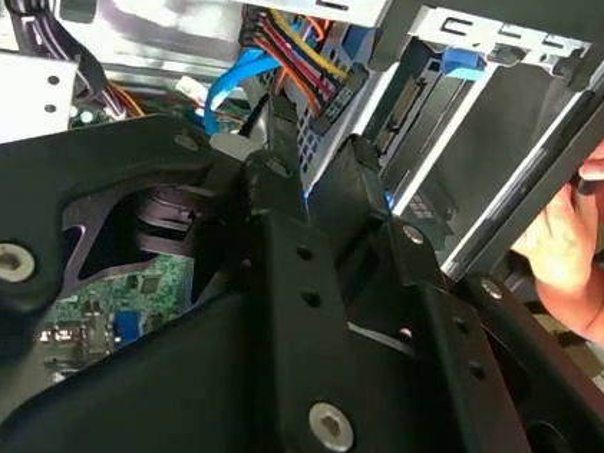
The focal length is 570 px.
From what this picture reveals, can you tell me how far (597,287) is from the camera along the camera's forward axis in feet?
2.612

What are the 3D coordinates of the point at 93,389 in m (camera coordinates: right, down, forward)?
(-0.024, 0.019, 0.066)

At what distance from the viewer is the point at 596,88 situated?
0.765 ft

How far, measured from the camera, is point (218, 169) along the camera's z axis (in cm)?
11.7

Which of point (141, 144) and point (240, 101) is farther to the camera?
point (240, 101)

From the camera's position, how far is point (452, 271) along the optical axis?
30.6cm

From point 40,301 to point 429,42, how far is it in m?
0.177

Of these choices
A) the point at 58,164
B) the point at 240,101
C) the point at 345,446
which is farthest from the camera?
the point at 240,101

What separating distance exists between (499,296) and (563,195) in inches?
18.29

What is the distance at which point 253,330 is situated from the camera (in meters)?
0.082

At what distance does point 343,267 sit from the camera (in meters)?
0.138

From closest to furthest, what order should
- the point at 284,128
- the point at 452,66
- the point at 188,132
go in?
the point at 188,132, the point at 284,128, the point at 452,66

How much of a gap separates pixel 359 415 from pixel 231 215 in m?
0.054

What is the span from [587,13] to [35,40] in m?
0.186

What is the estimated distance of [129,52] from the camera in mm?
333

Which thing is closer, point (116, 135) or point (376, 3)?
point (116, 135)

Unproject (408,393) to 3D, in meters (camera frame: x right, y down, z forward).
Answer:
(0.016, 0.025, 0.089)

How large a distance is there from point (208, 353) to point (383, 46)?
13.3cm

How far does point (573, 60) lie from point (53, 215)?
8.31 inches

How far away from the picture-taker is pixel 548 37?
20.3cm

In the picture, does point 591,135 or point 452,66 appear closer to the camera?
point 452,66

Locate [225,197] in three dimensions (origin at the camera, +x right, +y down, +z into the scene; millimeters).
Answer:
(-15, -6, 114)

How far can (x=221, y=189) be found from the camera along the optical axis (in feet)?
0.372
